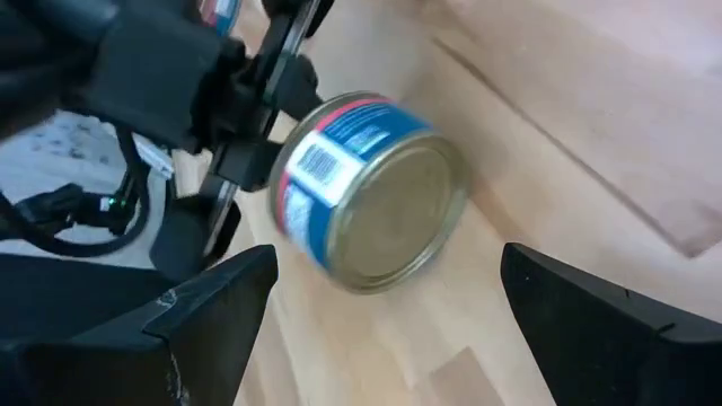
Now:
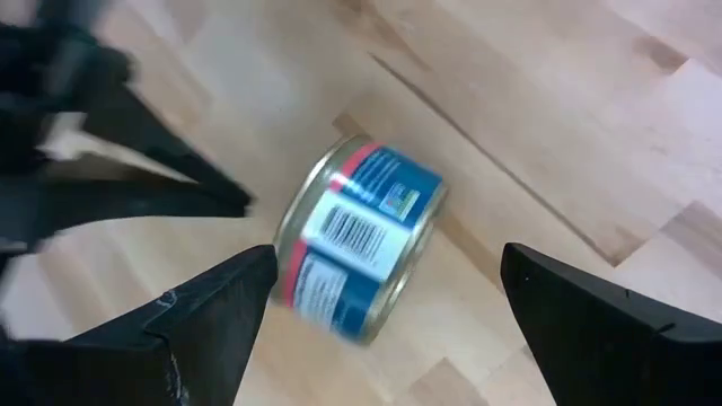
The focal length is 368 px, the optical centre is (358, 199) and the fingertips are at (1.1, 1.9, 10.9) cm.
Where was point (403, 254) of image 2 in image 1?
[354, 182]
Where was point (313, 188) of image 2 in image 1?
[302, 130]
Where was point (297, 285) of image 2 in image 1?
[285, 216]
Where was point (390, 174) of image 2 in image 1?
[371, 119]
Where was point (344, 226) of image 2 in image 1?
[314, 159]
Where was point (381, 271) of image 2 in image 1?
[332, 197]
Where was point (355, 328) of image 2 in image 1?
[320, 256]
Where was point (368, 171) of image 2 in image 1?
[352, 116]
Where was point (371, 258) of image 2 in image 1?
[326, 186]
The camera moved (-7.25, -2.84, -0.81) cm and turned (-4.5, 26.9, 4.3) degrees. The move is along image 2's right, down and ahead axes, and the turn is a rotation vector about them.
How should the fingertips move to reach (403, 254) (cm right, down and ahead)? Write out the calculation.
In image 1: (354, 182)
Lens distortion: small
Corrected for the turn = (354, 182) rotated by (4.5, -26.9, -4.3) degrees = (163, 156)
Parallax in x = 163 - 403 = -240 px
Pixels from centre = 163 - 358 = -195 px
Depth = (focal length × move right - pixels from centre × move ahead) / parallax = (368 × (-7.25) - (-195) × (-0.81)) / (-240) = (-2668 - 157.95) / (-240) = -2825.95 / (-240) = 11.8 cm
Right of the camera = (x - centre x) × depth / focal length = (403 - 358) × 11.8 / 368 = 1.4 cm
Down from the camera = (y - centre y) × depth / focal length = (254 - 199) × 11.8 / 368 = 1.8 cm
From the fingertips = (right, down, depth) - fingertips = (1.4, 1.8, 11.8) - (1.1, 1.9, 10.9) = (0.3, -0.1, 0.9) cm
Between the fingers? maybe
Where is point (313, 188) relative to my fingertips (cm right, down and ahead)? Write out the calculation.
In image 1: (302, 130)
Lens distortion: small
Corrected for the turn = (302, 130) rotated by (4.5, -26.9, -4.3) degrees = (83, 93)
Parallax in x = 83 - 313 = -230 px
Pixels from centre = 83 - 358 = -275 px
Depth = (focal length × move right - pixels from centre × move ahead) / parallax = (368 × (-7.25) - (-275) × (-0.81)) / (-230) = (-2668 - 222.75) / (-230) = -2890.75 / (-230) = 12.6 cm
Right of the camera = (x - centre x) × depth / focal length = (313 - 358) × 12.6 / 368 = -1.5 cm
Down from the camera = (y - centre y) × depth / focal length = (188 - 199) × 12.6 / 368 = -0.4 cm
From the fingertips = (right, down, depth) - fingertips = (-1.5, -0.4, 12.6) - (1.1, 1.9, 10.9) = (-2.6, -2.3, 1.7) cm
Between the fingers? no
